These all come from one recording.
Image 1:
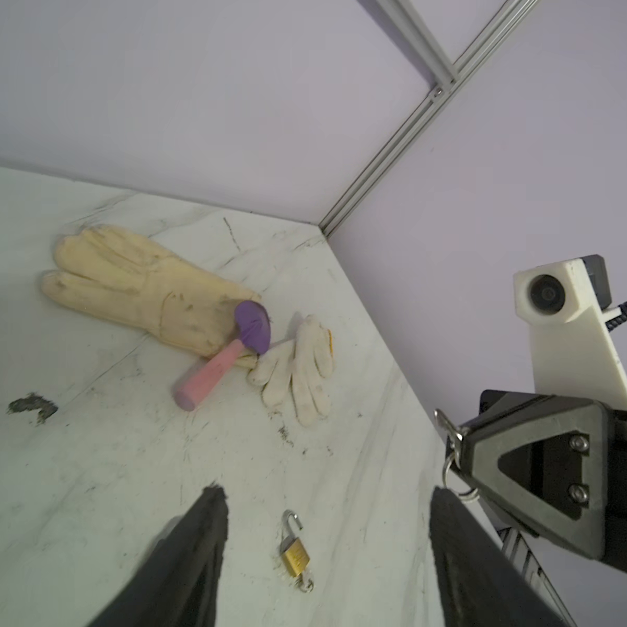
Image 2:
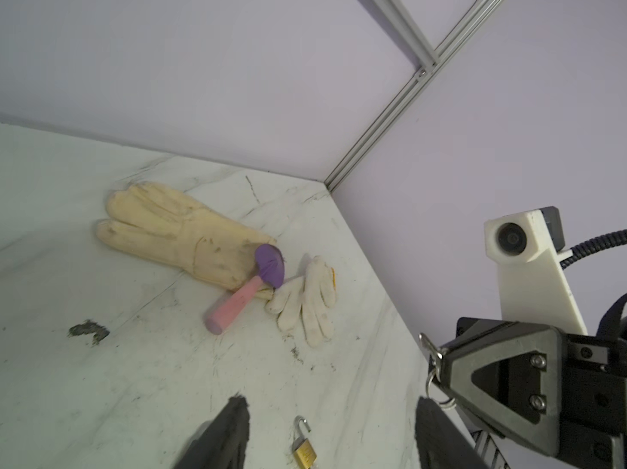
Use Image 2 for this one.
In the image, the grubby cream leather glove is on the left.
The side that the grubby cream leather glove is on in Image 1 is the left.
